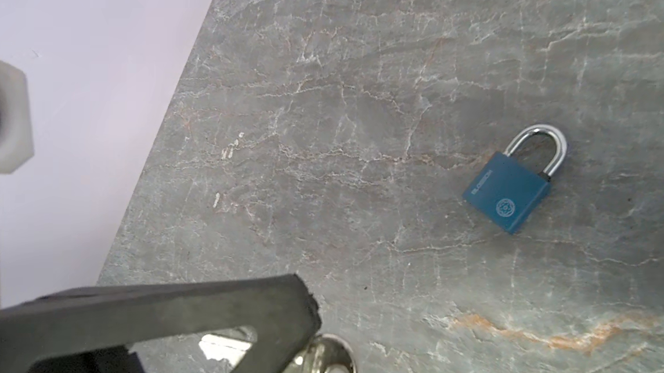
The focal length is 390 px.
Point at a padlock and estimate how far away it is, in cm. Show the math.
Pixel: (513, 192)
Opposite edges: (496, 153), (548, 192)
Span in pixels = √((548 − 496)² + (192 − 153)²) = 65 px
Real span ≈ 3.6 cm
Depth = focal length × real span ÷ span in pixels = 390 × 3.6 ÷ 65 = 21.6 cm
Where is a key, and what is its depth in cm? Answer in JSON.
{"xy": [326, 369], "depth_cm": 10.1}
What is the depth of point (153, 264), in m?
0.443
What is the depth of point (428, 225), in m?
0.270
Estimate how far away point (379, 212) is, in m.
0.295
